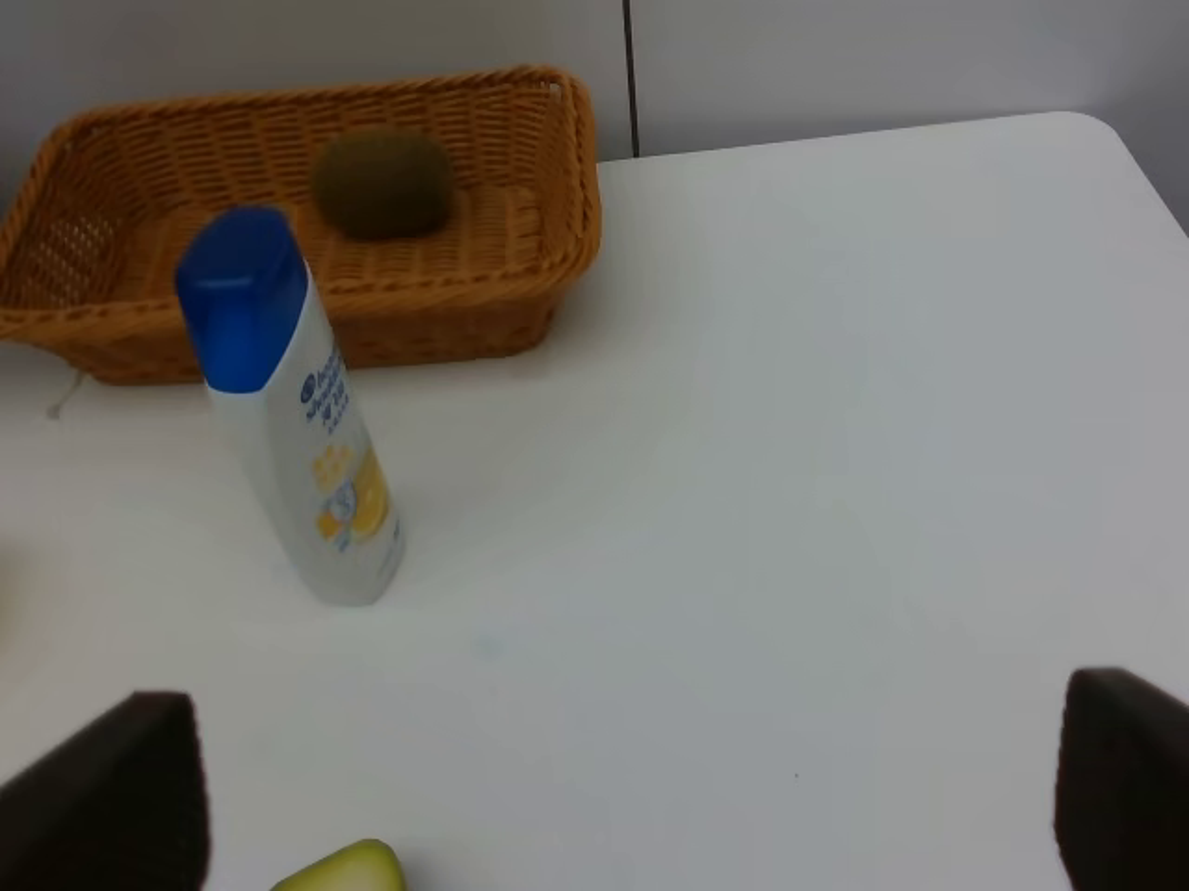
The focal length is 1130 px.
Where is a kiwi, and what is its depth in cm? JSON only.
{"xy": [381, 177], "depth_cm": 62.5}
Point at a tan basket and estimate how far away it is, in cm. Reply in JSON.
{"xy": [125, 184], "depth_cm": 66.5}
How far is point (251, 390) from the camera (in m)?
0.37
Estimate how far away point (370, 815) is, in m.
0.41
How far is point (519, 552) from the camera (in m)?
0.49
